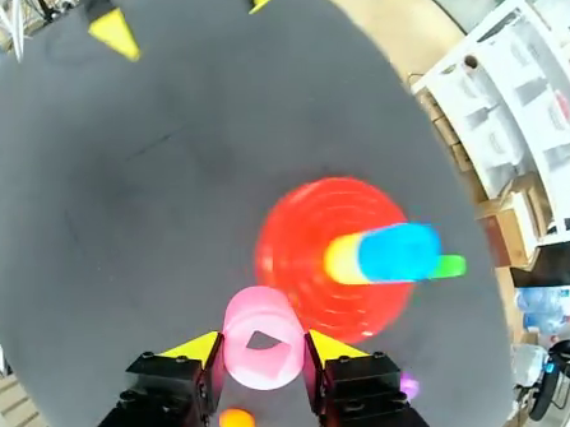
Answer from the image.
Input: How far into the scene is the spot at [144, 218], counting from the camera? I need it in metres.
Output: Somewhere near 0.239 m.
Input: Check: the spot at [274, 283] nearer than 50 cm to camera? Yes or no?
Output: Yes
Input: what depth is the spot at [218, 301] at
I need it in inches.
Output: Close to 9.5 in.
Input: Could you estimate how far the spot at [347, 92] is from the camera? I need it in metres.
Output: The spot at [347, 92] sits about 0.321 m away.
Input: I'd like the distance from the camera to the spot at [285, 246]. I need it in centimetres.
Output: Maybe 24.5 cm.
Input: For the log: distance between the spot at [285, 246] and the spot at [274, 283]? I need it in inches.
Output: That's roughly 1.4 in.
